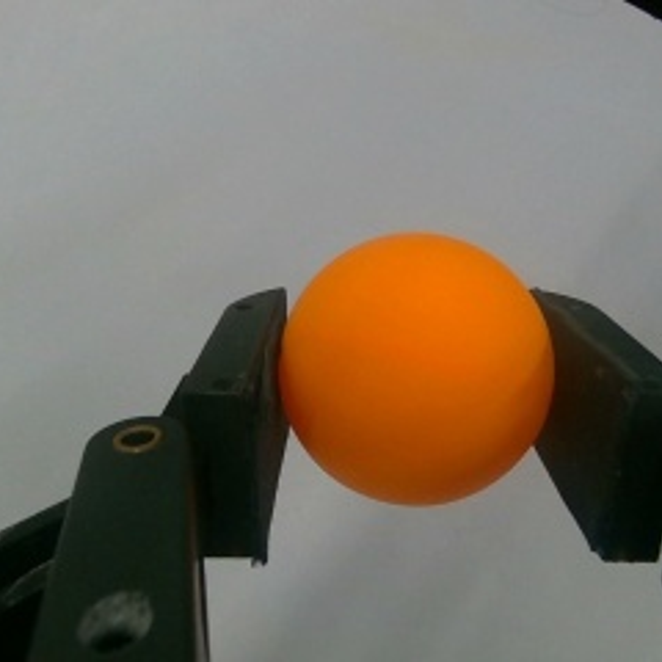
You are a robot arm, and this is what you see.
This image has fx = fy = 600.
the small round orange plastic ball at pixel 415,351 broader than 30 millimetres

Yes.

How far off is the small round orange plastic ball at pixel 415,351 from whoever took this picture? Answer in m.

0.08

